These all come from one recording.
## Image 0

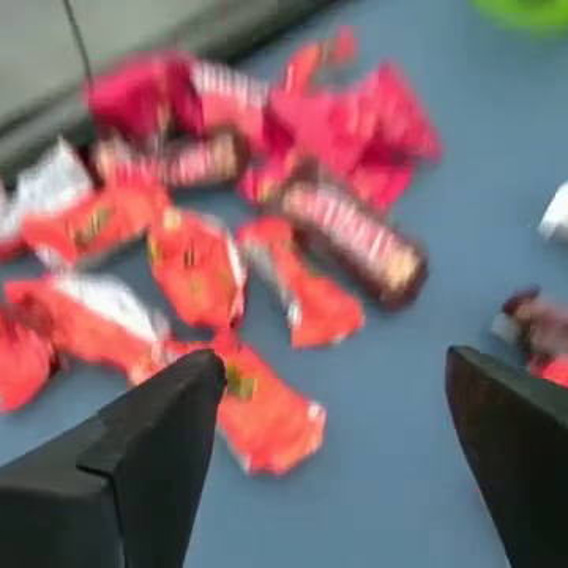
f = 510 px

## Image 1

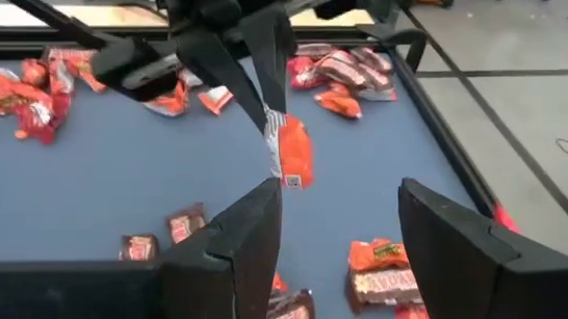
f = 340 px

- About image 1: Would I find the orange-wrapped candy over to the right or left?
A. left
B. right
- B
